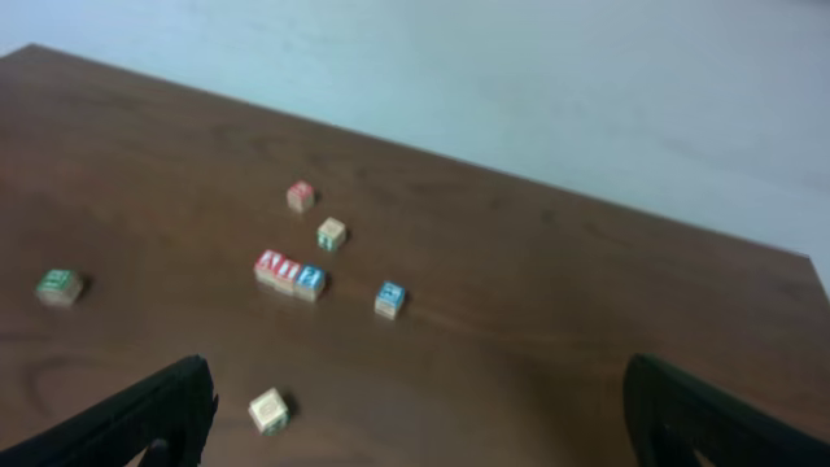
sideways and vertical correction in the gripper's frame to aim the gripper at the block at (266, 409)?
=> 0.156 metres to the left, then 0.287 metres down
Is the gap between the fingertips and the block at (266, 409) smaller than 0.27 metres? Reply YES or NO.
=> NO
